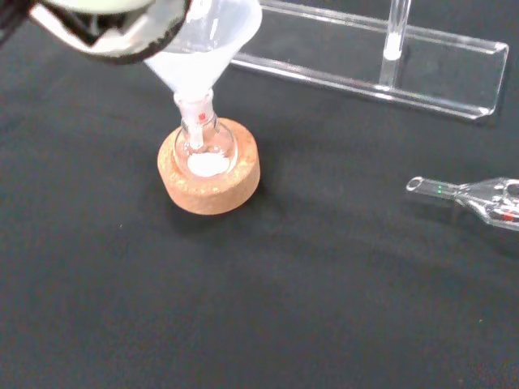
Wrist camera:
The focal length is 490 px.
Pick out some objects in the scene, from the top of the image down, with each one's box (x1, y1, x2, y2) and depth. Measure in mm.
- clear acrylic stand: [232, 0, 508, 120]; 473 mm
- white plastic funnel: [145, 0, 262, 101]; 302 mm
- clear glass tube: [384, 0, 411, 61]; 438 mm
- round bottom glass flask: [174, 89, 238, 179]; 369 mm
- clear glass adapter: [406, 177, 519, 231]; 362 mm

